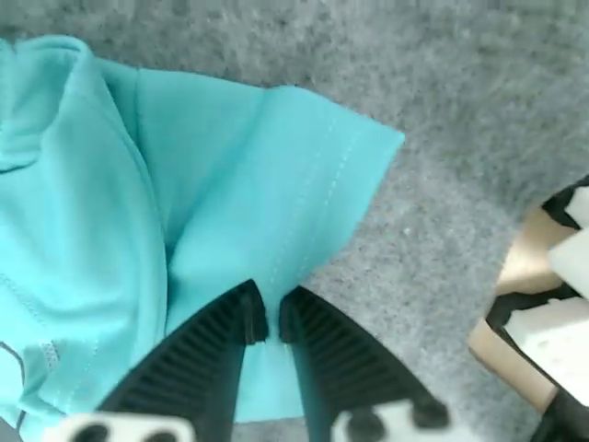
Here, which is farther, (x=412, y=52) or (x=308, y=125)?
(x=412, y=52)

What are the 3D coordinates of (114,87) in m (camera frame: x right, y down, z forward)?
(-0.056, -0.042, 0.130)

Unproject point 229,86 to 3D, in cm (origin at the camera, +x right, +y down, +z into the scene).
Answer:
(-2.0, -4.4, 13.5)

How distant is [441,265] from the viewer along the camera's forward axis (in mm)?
171

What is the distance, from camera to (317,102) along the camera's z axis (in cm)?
11.5

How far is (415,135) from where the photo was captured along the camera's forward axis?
0.150 m

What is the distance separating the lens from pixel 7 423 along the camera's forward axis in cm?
20.6

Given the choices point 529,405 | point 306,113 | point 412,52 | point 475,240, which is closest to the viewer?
point 306,113

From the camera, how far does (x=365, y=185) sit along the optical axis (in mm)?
120

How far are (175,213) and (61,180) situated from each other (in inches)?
1.43

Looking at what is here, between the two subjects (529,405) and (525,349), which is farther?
(529,405)

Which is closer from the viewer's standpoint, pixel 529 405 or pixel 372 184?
pixel 372 184

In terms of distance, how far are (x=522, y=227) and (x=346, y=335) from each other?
102 mm

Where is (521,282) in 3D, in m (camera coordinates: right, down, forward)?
(0.096, 0.025, 0.175)

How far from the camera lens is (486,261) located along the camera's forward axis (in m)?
0.170

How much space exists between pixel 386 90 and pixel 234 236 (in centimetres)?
7.2

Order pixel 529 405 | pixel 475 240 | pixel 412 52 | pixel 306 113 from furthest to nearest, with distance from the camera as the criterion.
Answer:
pixel 529 405, pixel 475 240, pixel 412 52, pixel 306 113

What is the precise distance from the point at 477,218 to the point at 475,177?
1.7 cm

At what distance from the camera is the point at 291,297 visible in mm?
125

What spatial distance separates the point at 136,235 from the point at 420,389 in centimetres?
9.5

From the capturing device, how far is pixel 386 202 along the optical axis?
160mm

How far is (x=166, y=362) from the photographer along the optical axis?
0.092 metres

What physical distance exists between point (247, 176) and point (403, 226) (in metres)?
0.071
